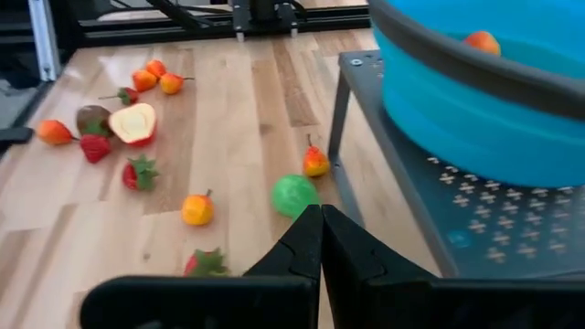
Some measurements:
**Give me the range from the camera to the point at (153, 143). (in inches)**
15.3 in or so.

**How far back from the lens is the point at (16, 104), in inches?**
I'd estimate 17.5 in.

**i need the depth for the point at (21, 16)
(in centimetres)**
Roughly 58.5 cm from the viewpoint.

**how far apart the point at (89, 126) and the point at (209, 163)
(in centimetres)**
16.0 cm or so.

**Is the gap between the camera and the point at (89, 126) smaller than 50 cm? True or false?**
True

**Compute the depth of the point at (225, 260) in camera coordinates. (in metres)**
Around 0.281 m.

